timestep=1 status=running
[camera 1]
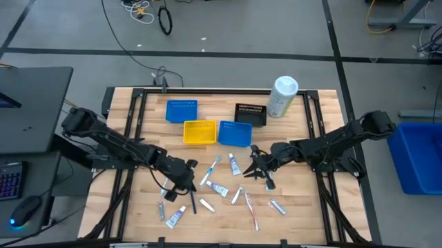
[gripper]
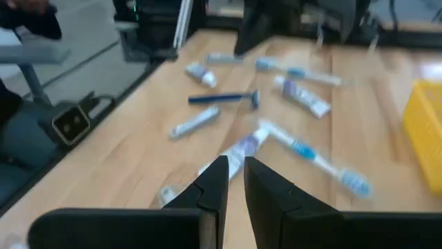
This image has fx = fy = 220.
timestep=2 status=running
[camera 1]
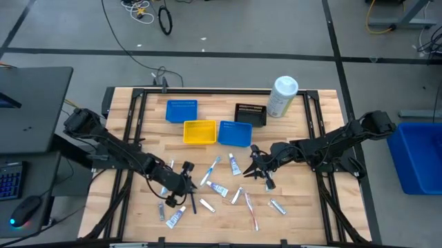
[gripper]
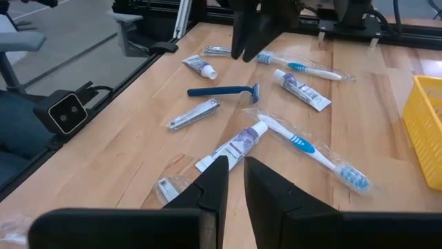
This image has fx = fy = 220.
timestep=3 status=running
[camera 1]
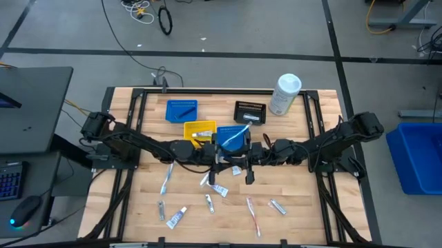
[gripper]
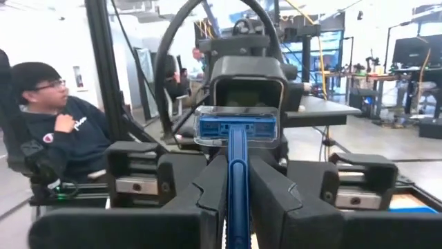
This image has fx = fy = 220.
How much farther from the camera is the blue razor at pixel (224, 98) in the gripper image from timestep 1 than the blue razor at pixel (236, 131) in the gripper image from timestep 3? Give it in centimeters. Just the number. 25.8
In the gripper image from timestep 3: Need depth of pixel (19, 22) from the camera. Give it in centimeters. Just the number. 345.5
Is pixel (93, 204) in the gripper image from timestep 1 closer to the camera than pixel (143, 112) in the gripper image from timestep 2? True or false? True.
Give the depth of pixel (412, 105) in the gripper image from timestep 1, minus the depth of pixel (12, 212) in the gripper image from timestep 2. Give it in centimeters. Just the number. 5.1
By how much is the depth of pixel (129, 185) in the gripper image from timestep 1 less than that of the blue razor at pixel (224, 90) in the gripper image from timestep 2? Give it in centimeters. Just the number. 9.5
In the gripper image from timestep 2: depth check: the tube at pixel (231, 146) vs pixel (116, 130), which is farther pixel (116, 130)
